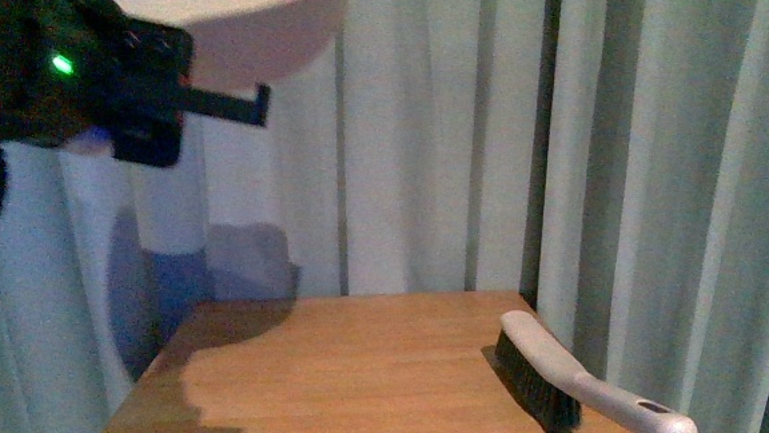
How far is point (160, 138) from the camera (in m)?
0.228
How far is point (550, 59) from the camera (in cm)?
67.4
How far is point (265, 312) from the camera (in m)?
0.748
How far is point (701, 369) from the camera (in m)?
0.846
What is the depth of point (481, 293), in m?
0.816
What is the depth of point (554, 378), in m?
0.453
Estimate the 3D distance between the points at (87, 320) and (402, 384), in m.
0.548
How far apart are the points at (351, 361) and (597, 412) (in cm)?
29.3
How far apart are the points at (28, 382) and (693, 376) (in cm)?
106.1
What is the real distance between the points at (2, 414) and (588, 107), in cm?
101.3
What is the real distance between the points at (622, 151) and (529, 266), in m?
0.200
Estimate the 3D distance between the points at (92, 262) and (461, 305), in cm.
53.6
